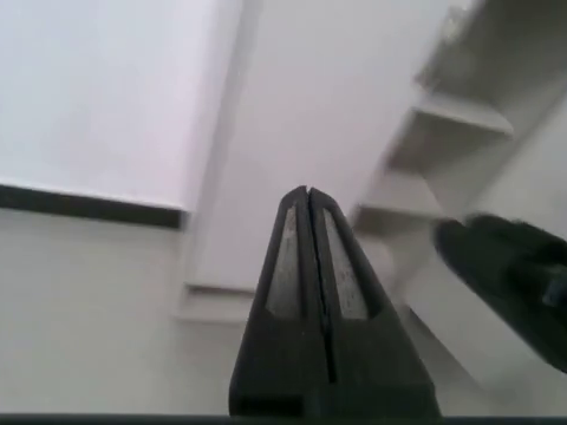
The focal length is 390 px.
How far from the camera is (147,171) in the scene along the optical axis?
0.814m

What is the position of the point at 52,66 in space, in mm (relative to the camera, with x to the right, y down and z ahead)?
(-420, -266, 692)

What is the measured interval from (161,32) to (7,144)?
1.432 ft

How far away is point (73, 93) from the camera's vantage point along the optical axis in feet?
2.379

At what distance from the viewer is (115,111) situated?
74.6 centimetres

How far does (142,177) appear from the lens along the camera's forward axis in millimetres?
817

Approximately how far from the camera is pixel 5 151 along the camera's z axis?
31.93 inches

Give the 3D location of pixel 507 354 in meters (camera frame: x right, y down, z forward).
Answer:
(0.446, 0.284, 0.767)

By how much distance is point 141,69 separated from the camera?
690 mm

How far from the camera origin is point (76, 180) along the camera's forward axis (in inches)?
33.80

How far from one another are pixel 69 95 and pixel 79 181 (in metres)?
0.210

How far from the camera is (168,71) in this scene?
0.690 m

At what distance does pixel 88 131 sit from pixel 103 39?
199mm

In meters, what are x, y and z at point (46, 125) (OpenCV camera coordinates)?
(-0.481, -0.177, 0.771)

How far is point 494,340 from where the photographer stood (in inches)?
30.66

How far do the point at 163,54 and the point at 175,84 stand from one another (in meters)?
0.052

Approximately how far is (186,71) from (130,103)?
0.447ft
